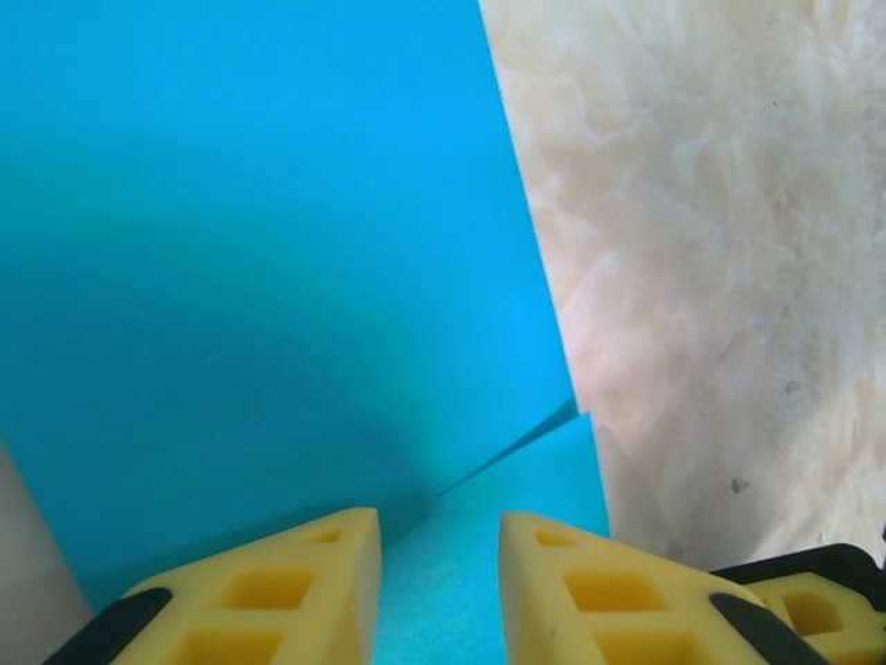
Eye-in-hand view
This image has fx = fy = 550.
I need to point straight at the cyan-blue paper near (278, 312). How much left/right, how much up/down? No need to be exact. left: 3 cm, up: 4 cm
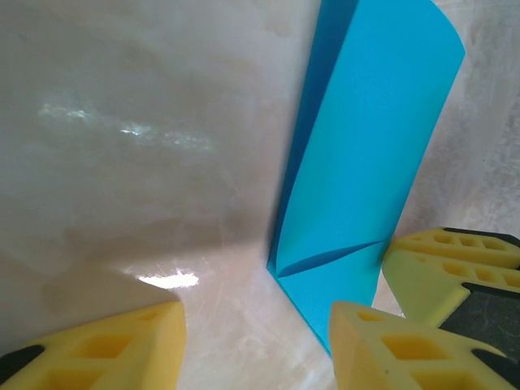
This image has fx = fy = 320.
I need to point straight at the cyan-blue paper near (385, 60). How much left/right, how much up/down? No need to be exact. right: 5 cm, up: 7 cm
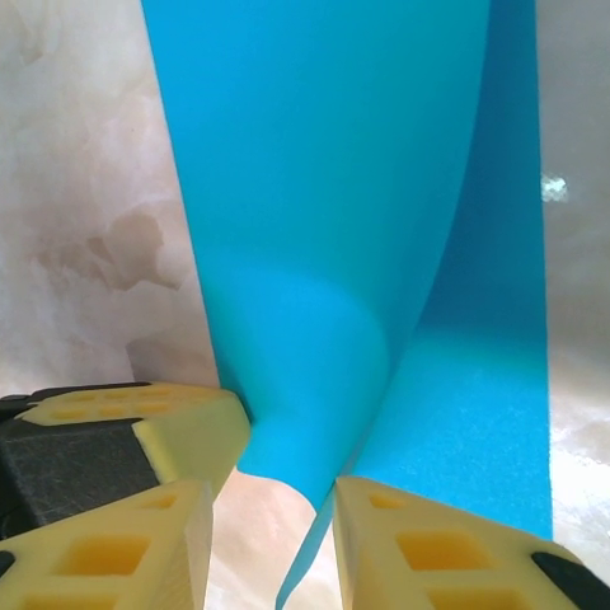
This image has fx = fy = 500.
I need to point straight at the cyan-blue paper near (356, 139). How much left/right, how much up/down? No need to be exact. right: 2 cm, up: 6 cm
